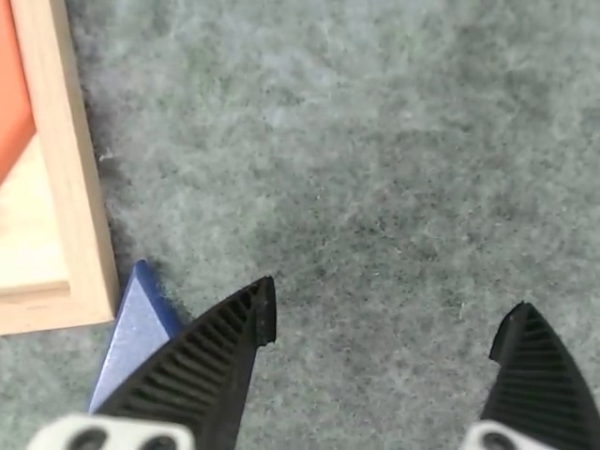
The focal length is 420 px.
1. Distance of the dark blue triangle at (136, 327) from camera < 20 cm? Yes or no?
Yes.
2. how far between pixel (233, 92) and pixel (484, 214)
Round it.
Somewhere around 8 cm.
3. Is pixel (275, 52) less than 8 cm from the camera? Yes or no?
No.
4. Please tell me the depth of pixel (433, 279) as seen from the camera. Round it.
Depth: 14 cm.
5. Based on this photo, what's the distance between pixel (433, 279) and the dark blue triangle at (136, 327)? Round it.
About 9 cm, straight-line.
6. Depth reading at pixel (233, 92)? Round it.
It's 12 cm away.
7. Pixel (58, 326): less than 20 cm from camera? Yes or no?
Yes.
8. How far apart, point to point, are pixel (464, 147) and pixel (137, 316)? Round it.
11 cm
